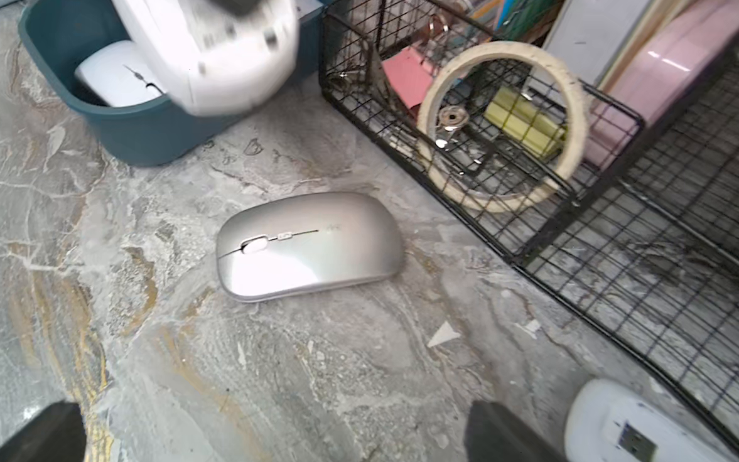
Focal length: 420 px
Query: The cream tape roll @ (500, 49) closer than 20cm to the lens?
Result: Nope
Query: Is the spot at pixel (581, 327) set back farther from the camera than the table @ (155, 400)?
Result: Yep
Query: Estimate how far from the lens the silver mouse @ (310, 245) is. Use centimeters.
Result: 24.2cm
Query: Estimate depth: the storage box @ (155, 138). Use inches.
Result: 9.9in
